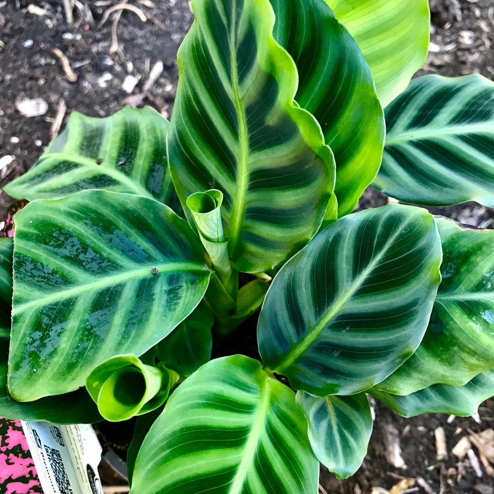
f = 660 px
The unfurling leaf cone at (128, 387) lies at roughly 31.6 centimeters from the camera.
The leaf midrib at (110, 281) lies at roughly 33.3 centimeters from the camera.
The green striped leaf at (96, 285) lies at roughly 33.0 centimeters from the camera.
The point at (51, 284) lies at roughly 32.2 centimeters from the camera.
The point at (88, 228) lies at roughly 33.7 centimeters from the camera.
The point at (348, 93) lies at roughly 31.7 centimeters from the camera.
